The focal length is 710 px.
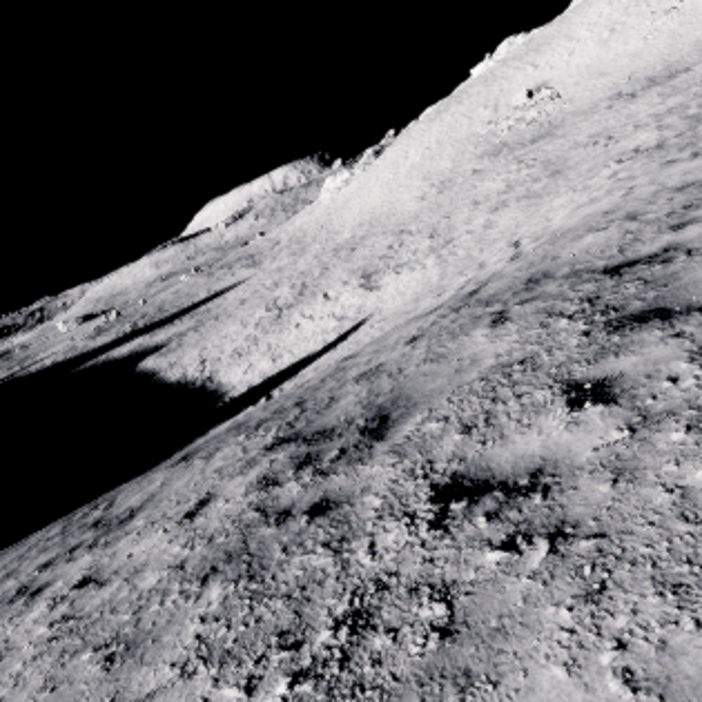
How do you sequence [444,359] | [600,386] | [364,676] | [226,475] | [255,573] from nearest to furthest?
[364,676] < [600,386] < [255,573] < [444,359] < [226,475]

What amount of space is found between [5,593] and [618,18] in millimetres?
69179

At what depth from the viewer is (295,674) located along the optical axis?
11.3ft

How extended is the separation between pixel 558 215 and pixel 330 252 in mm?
42429

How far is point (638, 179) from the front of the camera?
16511 millimetres

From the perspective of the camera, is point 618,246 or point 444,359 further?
point 618,246

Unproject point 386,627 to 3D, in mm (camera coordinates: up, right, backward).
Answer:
(-1154, 186, -3362)

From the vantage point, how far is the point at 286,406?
1174cm

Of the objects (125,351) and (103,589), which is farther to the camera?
(125,351)

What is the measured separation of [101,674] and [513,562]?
2.63m

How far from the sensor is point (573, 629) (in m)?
2.63

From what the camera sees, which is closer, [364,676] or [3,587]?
[364,676]

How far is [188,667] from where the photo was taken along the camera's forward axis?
409 cm

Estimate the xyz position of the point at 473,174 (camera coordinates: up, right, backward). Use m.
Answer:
(14.30, 9.96, -55.01)

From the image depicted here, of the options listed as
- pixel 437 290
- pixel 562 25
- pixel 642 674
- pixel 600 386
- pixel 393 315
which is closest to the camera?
pixel 642 674

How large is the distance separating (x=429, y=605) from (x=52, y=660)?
3027mm

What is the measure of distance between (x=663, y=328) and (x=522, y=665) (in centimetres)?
297

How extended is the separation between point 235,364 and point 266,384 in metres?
10.4

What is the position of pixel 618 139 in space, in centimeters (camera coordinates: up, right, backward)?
(1046, 1324, -3259)

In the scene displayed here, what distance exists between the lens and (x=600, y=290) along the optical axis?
670 centimetres

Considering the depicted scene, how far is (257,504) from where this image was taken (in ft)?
20.3

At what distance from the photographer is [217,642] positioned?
4.17m

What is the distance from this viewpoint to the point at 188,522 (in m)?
6.82
